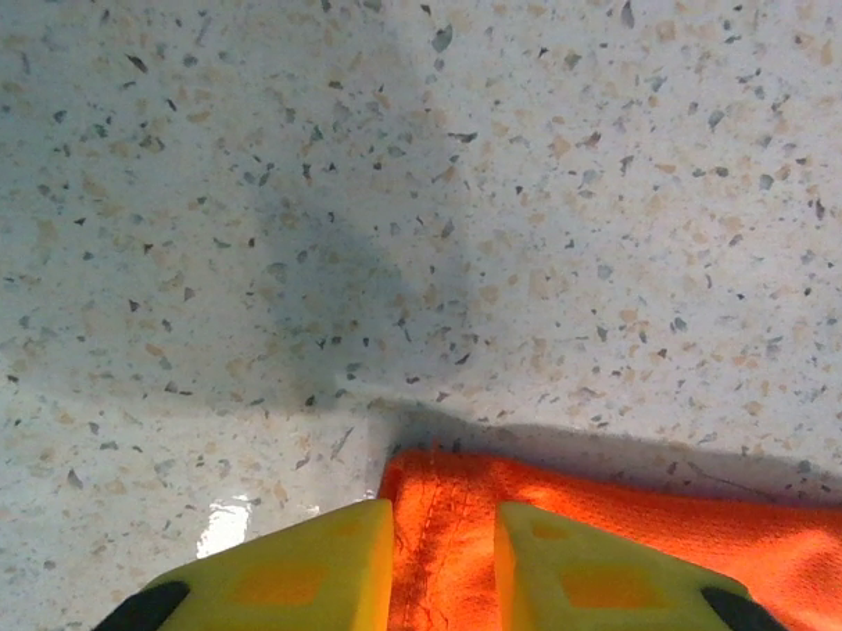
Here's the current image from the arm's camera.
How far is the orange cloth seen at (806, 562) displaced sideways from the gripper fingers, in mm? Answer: right: 85 millimeters
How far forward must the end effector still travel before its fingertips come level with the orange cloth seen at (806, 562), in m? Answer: 0.02 meters
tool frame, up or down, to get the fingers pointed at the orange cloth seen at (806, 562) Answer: down
